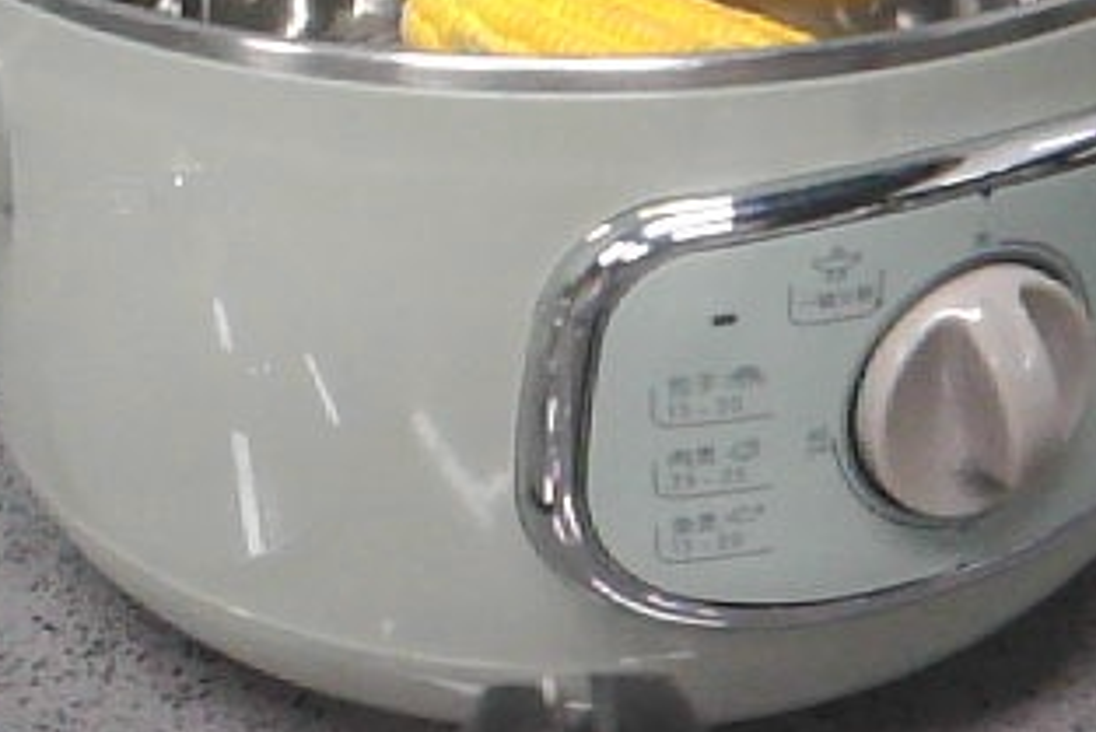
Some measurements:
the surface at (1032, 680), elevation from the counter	0 millimeters
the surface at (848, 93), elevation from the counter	142 millimeters
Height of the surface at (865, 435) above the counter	95 millimeters
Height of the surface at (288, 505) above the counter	70 millimeters
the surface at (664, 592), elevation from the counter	68 millimeters
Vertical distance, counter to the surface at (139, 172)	124 millimeters
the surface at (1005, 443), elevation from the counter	94 millimeters
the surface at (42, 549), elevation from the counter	0 millimeters
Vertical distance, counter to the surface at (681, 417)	100 millimeters
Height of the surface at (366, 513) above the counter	73 millimeters
